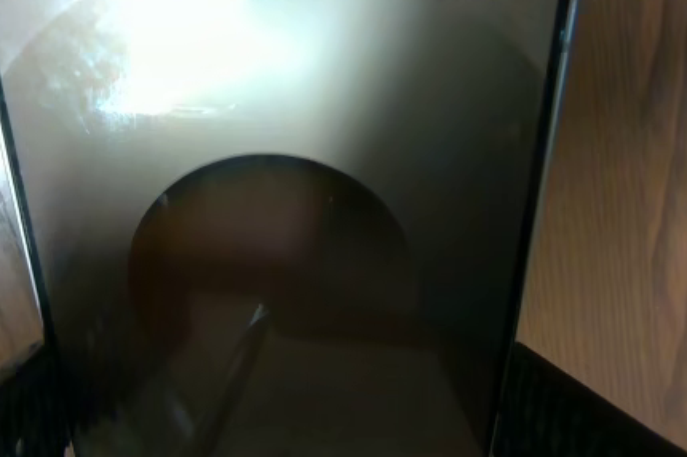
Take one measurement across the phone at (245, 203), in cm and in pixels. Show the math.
True size ≈ 7.9 cm
Endpoints: (16, 203), (536, 203)
Size in the image = 536 − 16 = 520 px
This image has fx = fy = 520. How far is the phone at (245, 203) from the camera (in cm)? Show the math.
Distance from the camera = focal length × true size / size in the image = 520 × 7.9 / 520 = 7.9 cm
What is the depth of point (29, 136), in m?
0.08
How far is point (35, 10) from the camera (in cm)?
7.1
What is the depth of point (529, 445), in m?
0.08
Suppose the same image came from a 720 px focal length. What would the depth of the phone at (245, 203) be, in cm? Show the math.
Distance from the camera = focal length × true size / size in the image = 720 × 7.9 / 520 = 10.9 cm
